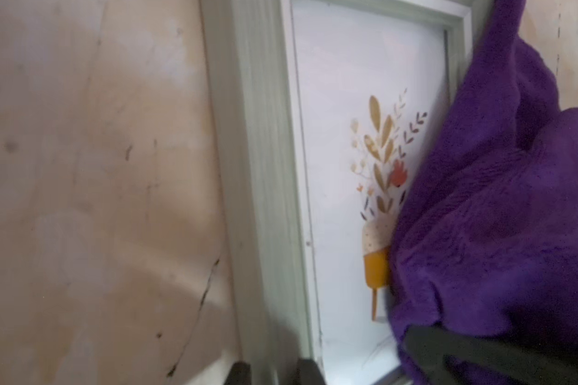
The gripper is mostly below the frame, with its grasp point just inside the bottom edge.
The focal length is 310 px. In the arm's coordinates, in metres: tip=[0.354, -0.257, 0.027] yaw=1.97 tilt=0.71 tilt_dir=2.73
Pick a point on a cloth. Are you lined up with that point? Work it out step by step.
Cloth: pixel (517, 215)
Where the gripper would land if lowered straight down: (268, 377)
Offset right in the picture ≈ 0.098 m
Offset up in the picture ≈ 0.045 m
Picture right, in the arm's axes = (cos(yaw), sin(yaw)) = (cos(1.97), sin(1.97)) = (-0.389, 0.921)
Picture up, in the arm's axes = (-sin(yaw), cos(yaw)) = (-0.921, -0.389)
Move = offset right · picture right + offset up · picture up = 0.098 · (-0.389, 0.921) + 0.045 · (-0.921, -0.389) = (-0.080, 0.073) m
New position = tip + move = (0.354, -0.257) + (-0.080, 0.073) = (0.274, -0.184) m
Distance to move = √((-0.080)² + 0.073²) = 0.108 m
Lined up (within 0.02 m)? 0.108 ≥ 0.02, so no
